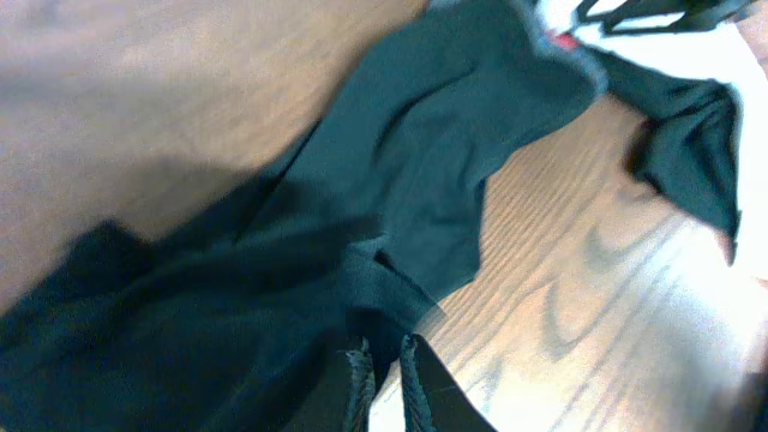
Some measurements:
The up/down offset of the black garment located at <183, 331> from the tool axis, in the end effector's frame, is 10.1 cm down.
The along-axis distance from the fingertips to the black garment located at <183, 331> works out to 11.6 cm.
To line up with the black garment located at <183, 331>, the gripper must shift left.
